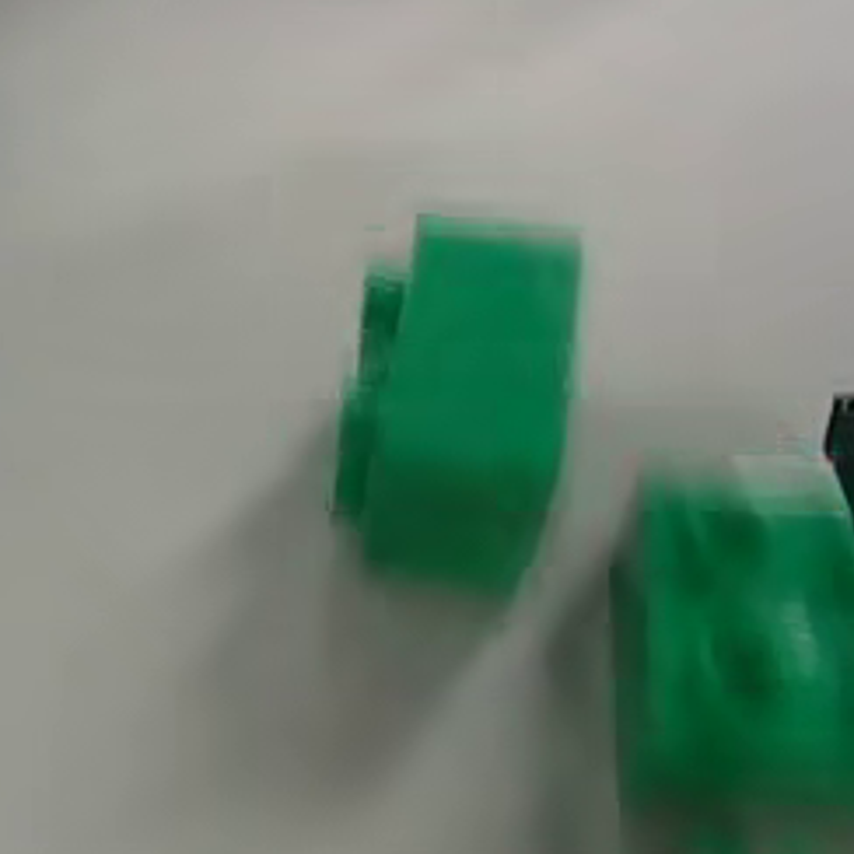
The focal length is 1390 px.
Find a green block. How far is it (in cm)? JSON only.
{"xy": [456, 404], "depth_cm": 14.4}
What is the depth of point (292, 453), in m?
0.173
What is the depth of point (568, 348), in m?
0.147
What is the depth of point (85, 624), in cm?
16.2
